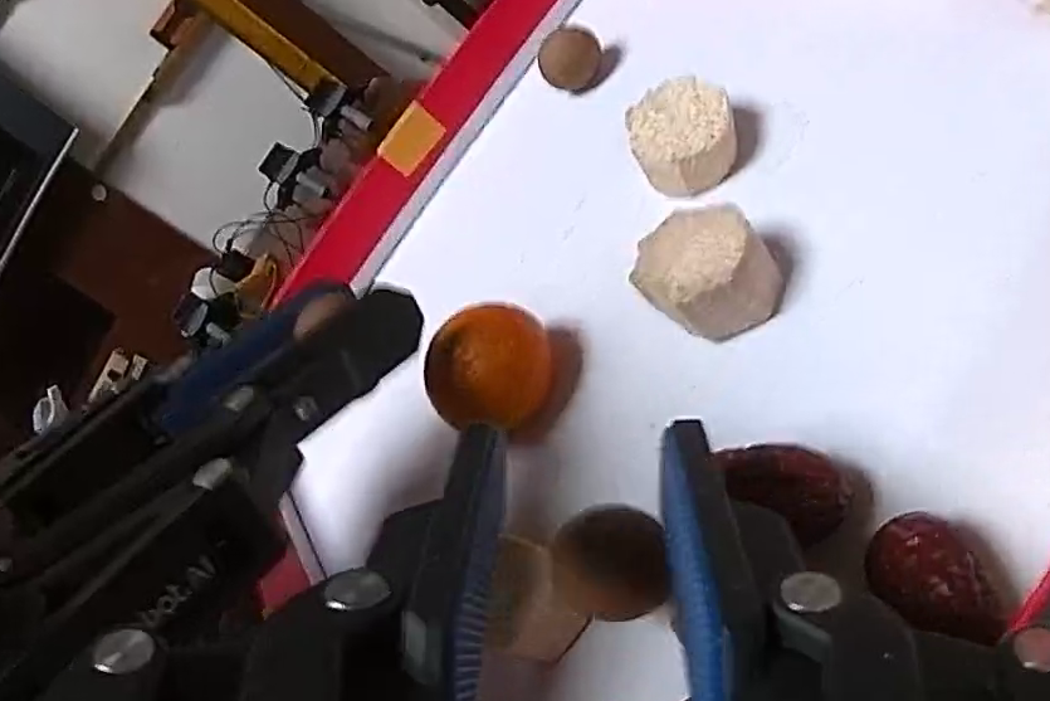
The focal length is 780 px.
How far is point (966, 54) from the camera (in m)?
0.165
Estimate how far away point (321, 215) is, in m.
1.652
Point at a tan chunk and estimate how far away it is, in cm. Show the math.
Pixel: (707, 267)
Endpoints: (666, 220), (747, 329)
Size in pixels = √((747 − 666)² + (329 − 220)²) = 136 px
Physical size ≈ 2.9 cm
Distance from the camera = focal length × physical size / size in pixels = 780 × 2.9 / 136 = 16.6 cm
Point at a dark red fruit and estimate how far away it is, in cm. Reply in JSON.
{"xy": [923, 568], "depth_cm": 9.9}
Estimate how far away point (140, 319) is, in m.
1.763
